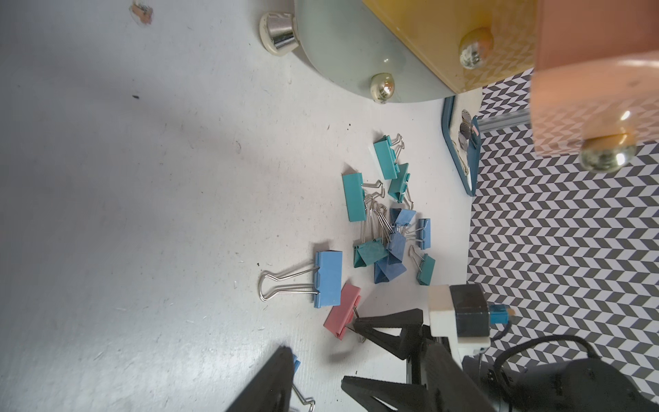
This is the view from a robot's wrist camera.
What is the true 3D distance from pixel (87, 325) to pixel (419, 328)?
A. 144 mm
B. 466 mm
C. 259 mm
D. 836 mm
C
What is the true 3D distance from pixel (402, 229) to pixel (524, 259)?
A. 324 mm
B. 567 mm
B
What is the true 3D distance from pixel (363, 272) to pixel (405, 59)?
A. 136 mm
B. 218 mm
B
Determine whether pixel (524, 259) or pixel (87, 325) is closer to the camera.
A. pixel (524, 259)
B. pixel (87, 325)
B
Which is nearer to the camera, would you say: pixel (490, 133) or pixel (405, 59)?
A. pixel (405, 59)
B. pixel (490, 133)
A
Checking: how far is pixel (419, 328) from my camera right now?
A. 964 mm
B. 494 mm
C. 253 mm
C
